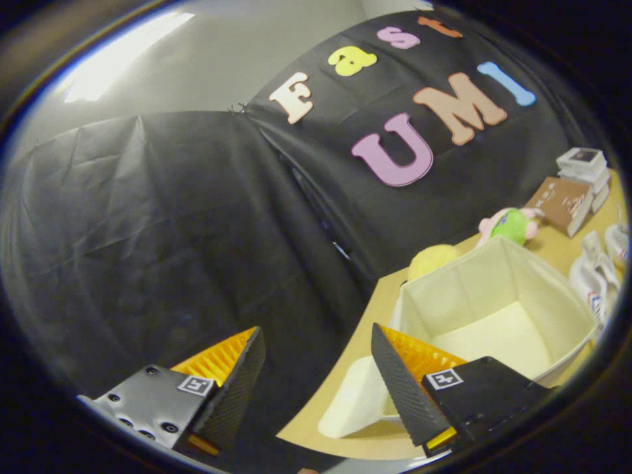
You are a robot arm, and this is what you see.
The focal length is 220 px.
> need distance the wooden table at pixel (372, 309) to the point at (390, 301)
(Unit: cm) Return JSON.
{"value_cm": 7.8}
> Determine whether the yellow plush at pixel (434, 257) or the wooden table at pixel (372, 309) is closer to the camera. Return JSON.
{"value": "yellow plush"}
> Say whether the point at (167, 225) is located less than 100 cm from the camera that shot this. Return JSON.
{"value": true}
